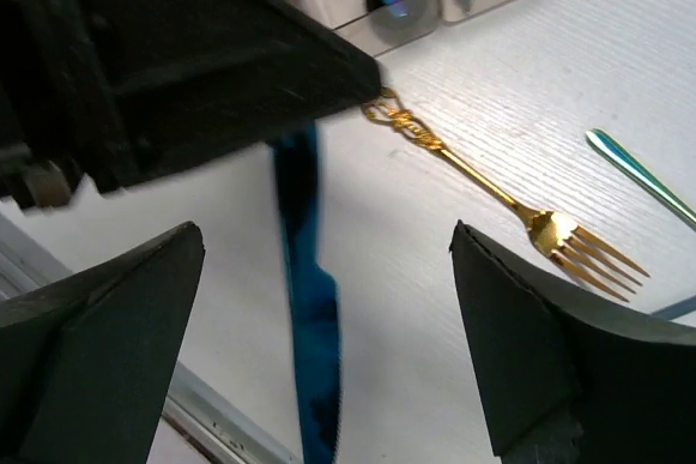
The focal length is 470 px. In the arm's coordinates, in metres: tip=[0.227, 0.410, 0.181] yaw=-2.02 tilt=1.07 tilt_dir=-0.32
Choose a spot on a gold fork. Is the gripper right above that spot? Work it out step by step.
Gold fork: pixel (560, 239)
Where the gripper would land: (393, 249)
Error right in the picture ≈ 0.101 m
Error up in the picture ≈ 0.007 m
Picture right, in the arm's axes = (cos(yaw), sin(yaw)) = (cos(-2.02), sin(-2.02)) = (-0.434, -0.901)
Picture up, in the arm's axes = (-sin(yaw), cos(yaw)) = (0.901, -0.434)
Move = error right × picture right + error up × picture up = 0.101 × (-0.434, -0.901) + 0.007 × (0.901, -0.434) = (-0.038, -0.094) m
Target = tip + move = (0.227, 0.410) + (-0.038, -0.094) = (0.189, 0.316) m
Distance to move = √((-0.038)² + (-0.094)²) = 0.101 m
Lined up (within 0.02 m)? 0.101 ≥ 0.02, so no
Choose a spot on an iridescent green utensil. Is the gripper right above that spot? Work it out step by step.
Iridescent green utensil: pixel (603, 143)
Where the gripper would land: (393, 249)
Error right in the picture ≈ 0.130 m
Error up in the picture ≈ 0.065 m
Picture right, in the arm's axes = (cos(yaw), sin(yaw)) = (cos(-2.02), sin(-2.02)) = (-0.434, -0.901)
Picture up, in the arm's axes = (-sin(yaw), cos(yaw)) = (0.901, -0.434)
Move = error right × picture right + error up × picture up = 0.130 × (-0.434, -0.901) + 0.065 × (0.901, -0.434) = (0.002, -0.145) m
Target = tip + move = (0.227, 0.410) + (0.002, -0.145) = (0.229, 0.265) m
Distance to move = √(0.002² + (-0.145)²) = 0.145 m
Lined up (within 0.02 m)? 0.145 ≥ 0.02, so no
